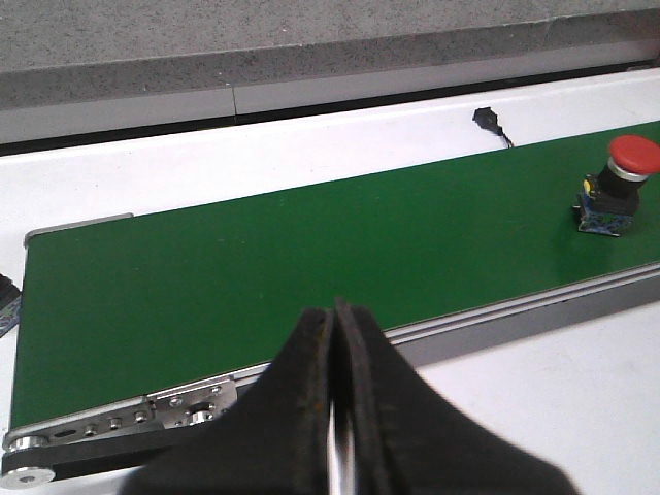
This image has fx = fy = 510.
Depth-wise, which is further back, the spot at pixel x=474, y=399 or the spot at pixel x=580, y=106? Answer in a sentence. That would be the spot at pixel x=580, y=106.
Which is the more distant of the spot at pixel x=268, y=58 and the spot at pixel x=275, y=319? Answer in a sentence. I'd go with the spot at pixel x=268, y=58.
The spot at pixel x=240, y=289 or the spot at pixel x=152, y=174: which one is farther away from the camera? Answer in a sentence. The spot at pixel x=152, y=174 is more distant.
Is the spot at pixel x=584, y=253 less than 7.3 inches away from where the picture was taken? no
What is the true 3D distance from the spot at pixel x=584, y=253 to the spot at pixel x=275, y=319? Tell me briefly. 9.7 inches
